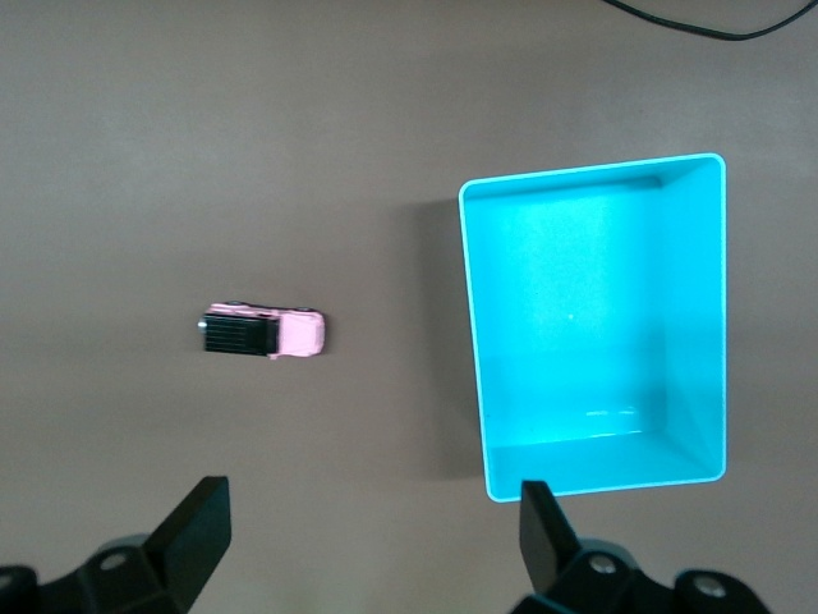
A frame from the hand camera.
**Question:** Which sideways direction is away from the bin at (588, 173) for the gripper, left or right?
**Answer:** Left.

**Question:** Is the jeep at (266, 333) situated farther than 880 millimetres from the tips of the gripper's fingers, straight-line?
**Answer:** No.

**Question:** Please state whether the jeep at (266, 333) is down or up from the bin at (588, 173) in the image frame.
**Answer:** Down.

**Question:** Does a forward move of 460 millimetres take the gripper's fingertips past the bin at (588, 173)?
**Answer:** Yes.

